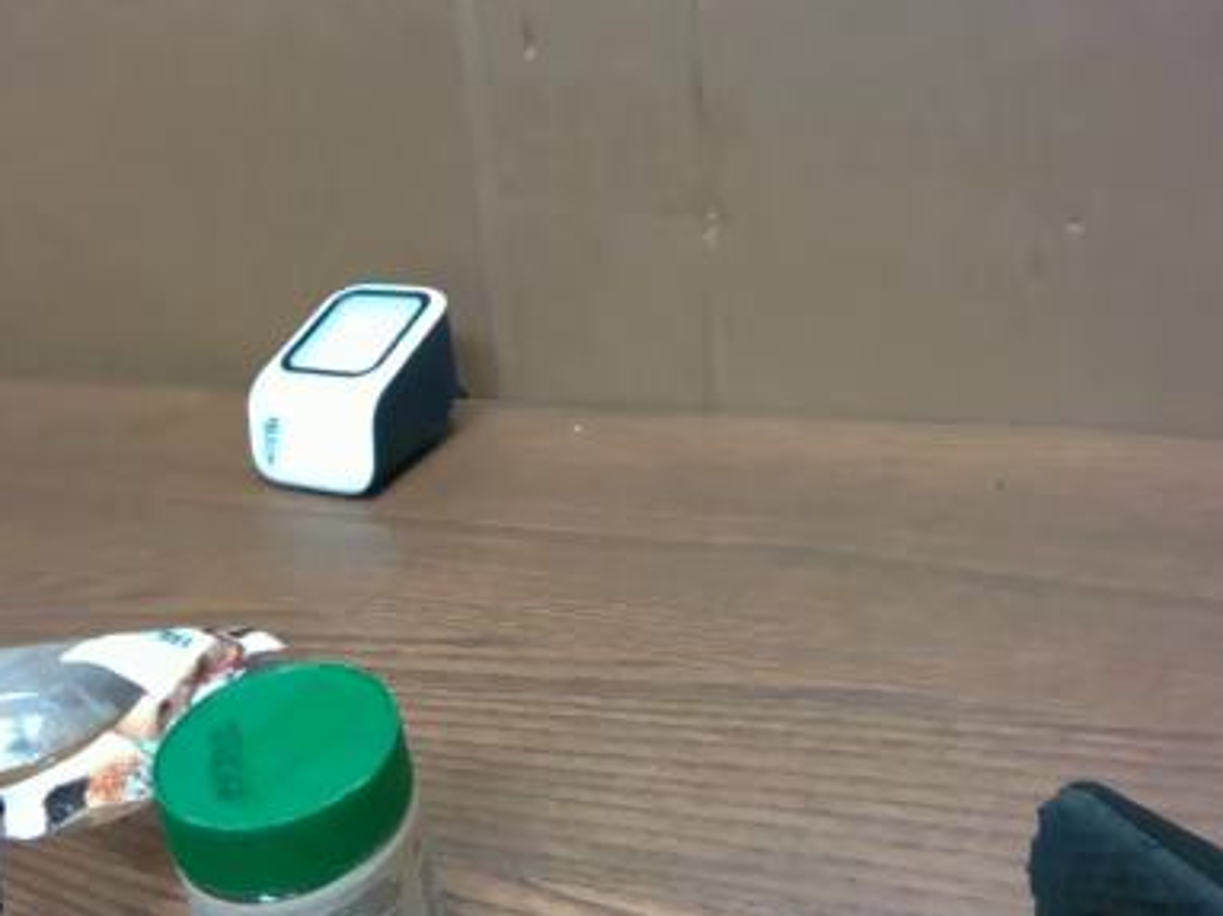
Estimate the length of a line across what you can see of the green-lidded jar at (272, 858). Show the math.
Physical span: about 5.9 cm
Edge pixels: (184, 881), (416, 823)
Span in the image = sqrt((416 - 184)^2 + (881 - 823)^2) = 239 px
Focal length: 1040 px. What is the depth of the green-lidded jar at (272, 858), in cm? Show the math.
Distance = focal length * physical span / span in the image = 1040 * 5.9 / 239 = 25.7 cm
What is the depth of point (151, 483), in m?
0.644
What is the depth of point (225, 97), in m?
0.699
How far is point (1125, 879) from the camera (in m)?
0.081
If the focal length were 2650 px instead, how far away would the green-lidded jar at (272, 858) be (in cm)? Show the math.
Distance = focal length * physical span / span in the image = 2650 * 5.9 / 239 = 65.4 cm
